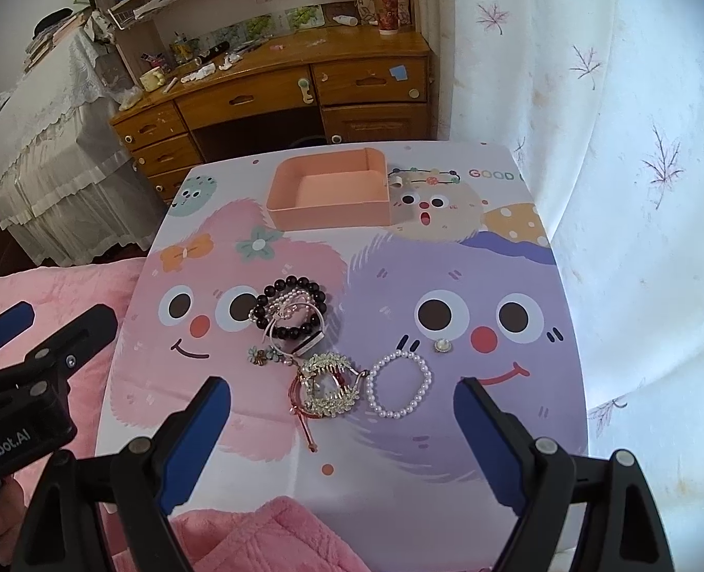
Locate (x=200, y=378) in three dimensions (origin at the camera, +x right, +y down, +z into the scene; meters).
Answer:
(-0.194, 0.118, 0.359)

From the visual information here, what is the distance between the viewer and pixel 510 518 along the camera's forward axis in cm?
23.3

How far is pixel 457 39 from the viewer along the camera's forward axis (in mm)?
422

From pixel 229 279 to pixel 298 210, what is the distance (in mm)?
141

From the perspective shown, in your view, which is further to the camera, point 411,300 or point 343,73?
point 343,73

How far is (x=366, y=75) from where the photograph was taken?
774mm

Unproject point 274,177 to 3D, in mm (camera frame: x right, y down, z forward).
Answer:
(-121, -171, 465)

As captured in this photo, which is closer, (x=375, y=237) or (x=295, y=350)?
(x=295, y=350)

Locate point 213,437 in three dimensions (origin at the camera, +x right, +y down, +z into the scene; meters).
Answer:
(-0.047, 0.051, 0.091)

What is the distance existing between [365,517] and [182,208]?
0.592 m

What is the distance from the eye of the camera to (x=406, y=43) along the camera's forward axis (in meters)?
0.733

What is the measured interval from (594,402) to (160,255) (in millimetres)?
683

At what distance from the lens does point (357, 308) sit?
1.260ft

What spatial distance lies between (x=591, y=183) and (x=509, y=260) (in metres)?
0.161

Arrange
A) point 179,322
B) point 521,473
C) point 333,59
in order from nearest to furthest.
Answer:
point 521,473 < point 179,322 < point 333,59

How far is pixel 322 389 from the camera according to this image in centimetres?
33.6

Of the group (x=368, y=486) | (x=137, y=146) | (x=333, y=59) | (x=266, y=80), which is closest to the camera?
(x=368, y=486)

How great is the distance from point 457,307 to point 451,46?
1.973 feet

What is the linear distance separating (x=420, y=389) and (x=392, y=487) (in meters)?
0.110

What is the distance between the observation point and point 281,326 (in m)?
0.382

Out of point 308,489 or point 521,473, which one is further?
point 308,489

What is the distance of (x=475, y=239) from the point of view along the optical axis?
0.415 m

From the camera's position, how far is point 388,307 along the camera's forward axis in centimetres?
37.9
